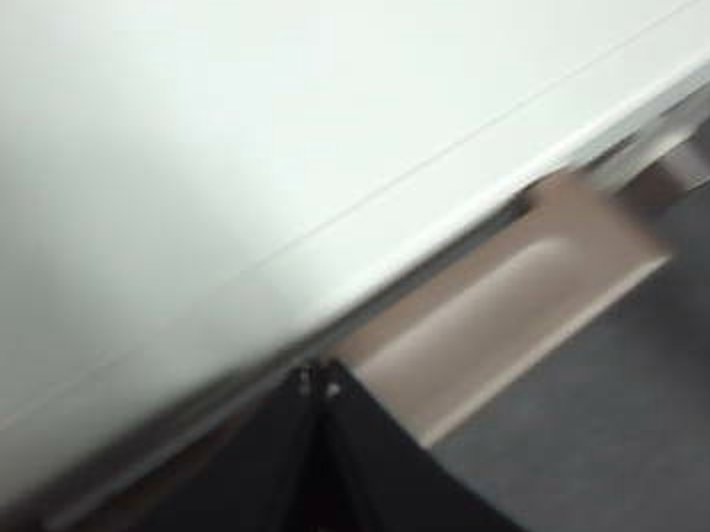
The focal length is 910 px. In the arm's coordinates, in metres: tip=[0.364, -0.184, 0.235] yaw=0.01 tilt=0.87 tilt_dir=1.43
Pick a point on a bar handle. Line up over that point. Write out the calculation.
Bar handle: pixel (515, 305)
Spot straight below the gripper: (307, 455)
Error right in the image ≈ 0.039 m
Error up in the image ≈ 0.031 m
Image right, in the arm's axes = (cos(yaw), sin(yaw)) = (cos(0.01), sin(0.01)) = (1.000, 0.010)
Image up, in the arm's axes = (-sin(yaw), cos(yaw)) = (-0.010, 1.000)
Move = error right × image right + error up × image up = 0.039 × (1.000, 0.010) + 0.031 × (-0.010, 1.000) = (0.039, 0.031) m
Target = tip + move = (0.364, -0.184) + (0.039, 0.031) = (0.403, -0.153) m
Distance to move = √(0.039² + 0.031²) = 0.050 m
Lined up to begin with (within 0.02 m)? 0.050 ≥ 0.02, so no
